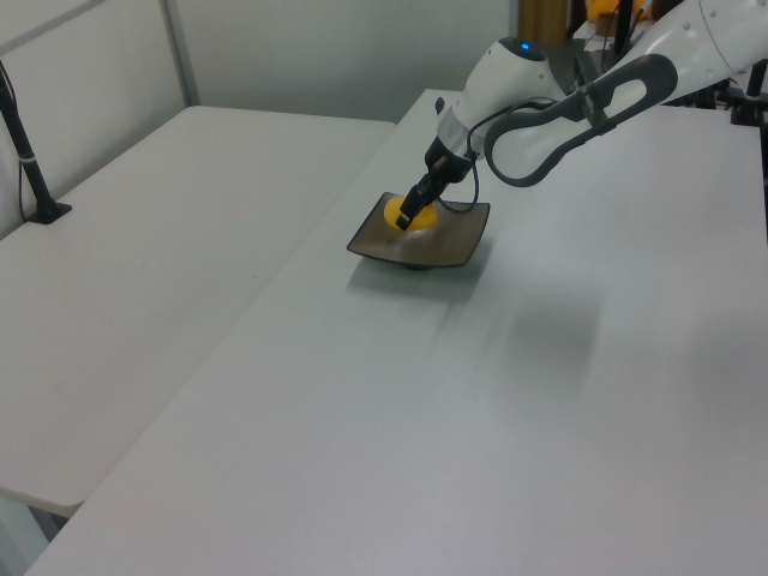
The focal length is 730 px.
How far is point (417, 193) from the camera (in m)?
1.149
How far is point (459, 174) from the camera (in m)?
1.147
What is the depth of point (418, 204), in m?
1.160
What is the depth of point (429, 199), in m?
1.189
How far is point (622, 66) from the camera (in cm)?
89.8
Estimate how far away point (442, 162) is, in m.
1.134
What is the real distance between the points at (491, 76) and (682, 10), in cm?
25.5
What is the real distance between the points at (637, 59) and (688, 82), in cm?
6.8
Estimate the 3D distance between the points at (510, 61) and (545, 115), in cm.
11.1
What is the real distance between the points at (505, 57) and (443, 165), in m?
0.196
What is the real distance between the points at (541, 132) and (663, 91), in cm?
15.2
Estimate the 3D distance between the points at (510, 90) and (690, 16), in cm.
24.8
